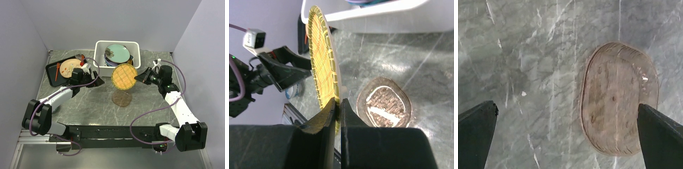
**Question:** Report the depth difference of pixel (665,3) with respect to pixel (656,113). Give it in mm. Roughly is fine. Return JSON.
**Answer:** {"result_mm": 303}

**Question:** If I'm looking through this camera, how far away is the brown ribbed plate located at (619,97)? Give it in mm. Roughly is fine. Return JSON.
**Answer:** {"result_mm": 357}

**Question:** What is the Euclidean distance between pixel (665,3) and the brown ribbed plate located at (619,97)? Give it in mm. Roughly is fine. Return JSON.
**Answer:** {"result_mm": 193}

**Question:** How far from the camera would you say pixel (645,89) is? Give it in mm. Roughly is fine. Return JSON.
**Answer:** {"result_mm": 387}

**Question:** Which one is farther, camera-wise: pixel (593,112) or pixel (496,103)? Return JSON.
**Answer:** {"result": "pixel (593,112)"}

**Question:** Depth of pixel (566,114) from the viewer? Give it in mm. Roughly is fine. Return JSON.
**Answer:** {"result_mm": 305}

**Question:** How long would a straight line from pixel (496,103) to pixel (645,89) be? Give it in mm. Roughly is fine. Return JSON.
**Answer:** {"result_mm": 227}

